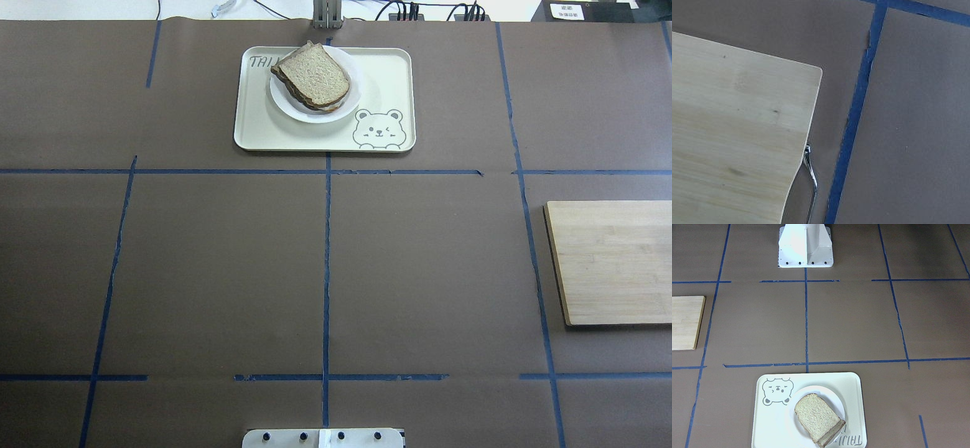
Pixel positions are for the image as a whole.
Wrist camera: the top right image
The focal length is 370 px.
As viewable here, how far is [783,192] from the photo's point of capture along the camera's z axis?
0.30 meters

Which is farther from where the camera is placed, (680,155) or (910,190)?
(910,190)

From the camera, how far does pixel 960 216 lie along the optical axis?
324 mm

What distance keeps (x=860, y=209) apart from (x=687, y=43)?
0.20 meters

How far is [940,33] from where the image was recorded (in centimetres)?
31.9

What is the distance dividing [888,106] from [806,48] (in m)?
0.09

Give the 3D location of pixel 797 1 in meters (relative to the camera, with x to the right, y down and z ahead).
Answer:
(-0.020, -0.095, 0.312)

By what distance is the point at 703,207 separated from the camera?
301mm

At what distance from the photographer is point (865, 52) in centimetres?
31.6

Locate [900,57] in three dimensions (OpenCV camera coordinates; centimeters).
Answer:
(6.9, -4.7, 31.8)

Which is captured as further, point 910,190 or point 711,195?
point 910,190

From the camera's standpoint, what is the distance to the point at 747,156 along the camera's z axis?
11.90 inches

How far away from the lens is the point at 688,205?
0.986 feet

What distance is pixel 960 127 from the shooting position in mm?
322

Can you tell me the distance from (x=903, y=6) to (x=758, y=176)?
0.623 ft

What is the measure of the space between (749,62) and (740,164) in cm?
8.4

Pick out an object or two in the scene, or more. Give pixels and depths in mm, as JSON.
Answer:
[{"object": "metal handle", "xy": [814, 190], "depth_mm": 315}]
